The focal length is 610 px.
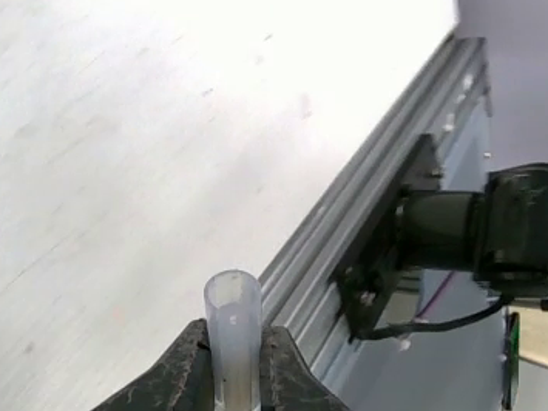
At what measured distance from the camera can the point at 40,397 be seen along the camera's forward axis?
8.35 inches

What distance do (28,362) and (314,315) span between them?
0.215 metres

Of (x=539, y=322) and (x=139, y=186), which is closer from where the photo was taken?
(x=139, y=186)

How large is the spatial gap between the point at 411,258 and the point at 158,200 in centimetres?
26.7

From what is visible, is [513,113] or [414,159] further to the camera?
[513,113]

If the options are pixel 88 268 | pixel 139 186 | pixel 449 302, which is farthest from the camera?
pixel 449 302

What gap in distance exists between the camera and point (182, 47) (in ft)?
0.903

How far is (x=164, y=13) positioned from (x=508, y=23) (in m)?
0.489

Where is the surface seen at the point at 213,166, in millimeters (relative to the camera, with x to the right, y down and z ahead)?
(-29, -18, 296)

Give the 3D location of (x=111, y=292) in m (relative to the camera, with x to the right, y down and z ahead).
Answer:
(-0.065, 0.035, 0.241)

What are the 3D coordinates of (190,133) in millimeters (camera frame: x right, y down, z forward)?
(-38, -32, 281)

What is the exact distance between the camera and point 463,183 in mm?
652

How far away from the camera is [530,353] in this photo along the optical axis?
1.743m

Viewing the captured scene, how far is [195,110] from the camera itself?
0.283 m

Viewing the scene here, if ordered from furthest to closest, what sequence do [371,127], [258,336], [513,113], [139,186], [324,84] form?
[513,113] > [371,127] > [324,84] > [139,186] > [258,336]

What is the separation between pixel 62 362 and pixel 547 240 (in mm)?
305

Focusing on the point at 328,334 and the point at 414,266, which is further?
the point at 414,266

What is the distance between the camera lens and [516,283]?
40.5 cm

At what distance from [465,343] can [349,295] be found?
14.07 inches

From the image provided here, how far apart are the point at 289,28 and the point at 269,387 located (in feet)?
0.931

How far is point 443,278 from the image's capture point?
60.4cm

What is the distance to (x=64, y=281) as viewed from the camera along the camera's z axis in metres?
0.221

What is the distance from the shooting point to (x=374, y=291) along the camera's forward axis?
0.446m
